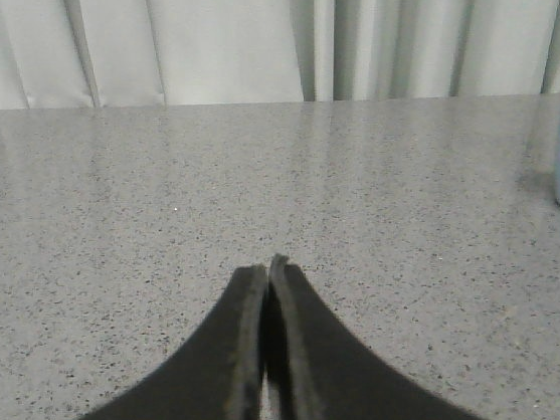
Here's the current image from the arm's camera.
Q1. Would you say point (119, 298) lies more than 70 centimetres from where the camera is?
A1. no

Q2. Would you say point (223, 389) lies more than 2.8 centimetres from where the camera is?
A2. yes

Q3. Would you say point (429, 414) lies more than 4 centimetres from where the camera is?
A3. yes

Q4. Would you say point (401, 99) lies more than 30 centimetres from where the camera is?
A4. yes

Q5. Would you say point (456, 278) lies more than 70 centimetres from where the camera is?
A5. no

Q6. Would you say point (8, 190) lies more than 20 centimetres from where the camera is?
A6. yes

